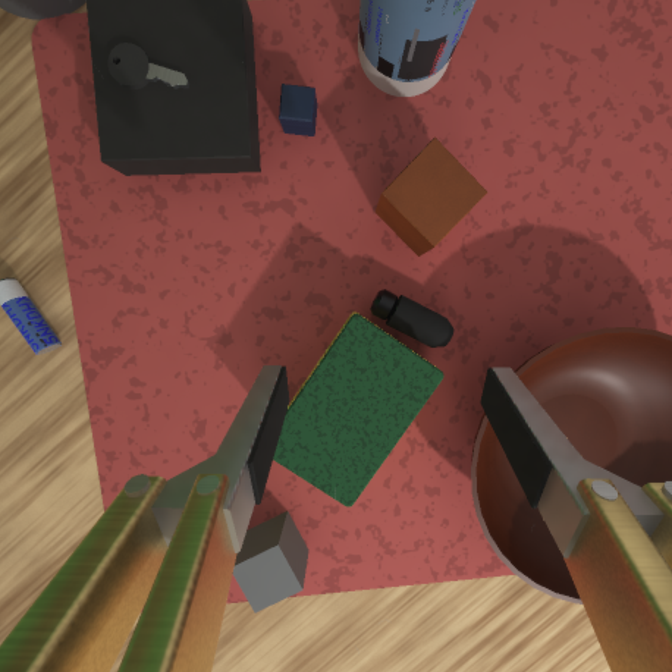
sensor-to-spot at pixel (377,145) distance: 213 mm.
depth at the battery at (25,316): 222 mm.
camera range to the plug at (413,319): 203 mm.
lens-to-box at (190,47) distance: 189 mm.
front-most of the sponge at (354,410), the bowl at (624,429): The sponge.
farther from camera (the cube at (272,562) vs the block at (429,198)): The cube.
the spot at pixel (593,77) camera distance: 203 mm.
3D dist the box at (190,47) to the battery at (25,316): 190 mm.
